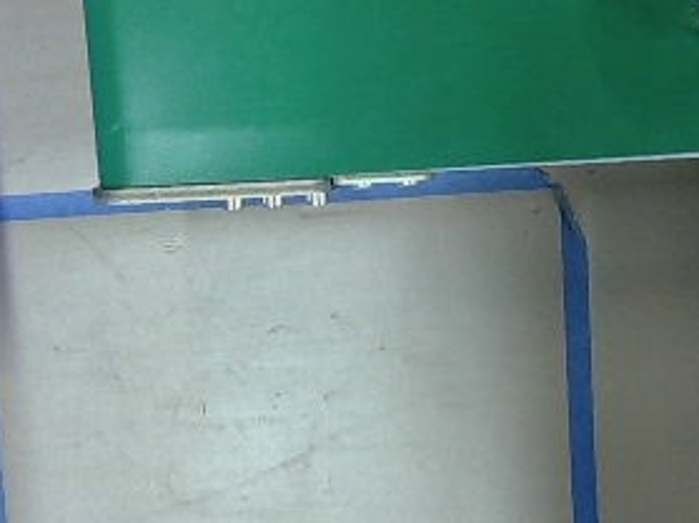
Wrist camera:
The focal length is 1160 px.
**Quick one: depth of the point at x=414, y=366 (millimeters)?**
465

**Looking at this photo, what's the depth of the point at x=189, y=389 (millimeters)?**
476

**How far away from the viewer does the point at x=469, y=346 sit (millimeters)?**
462

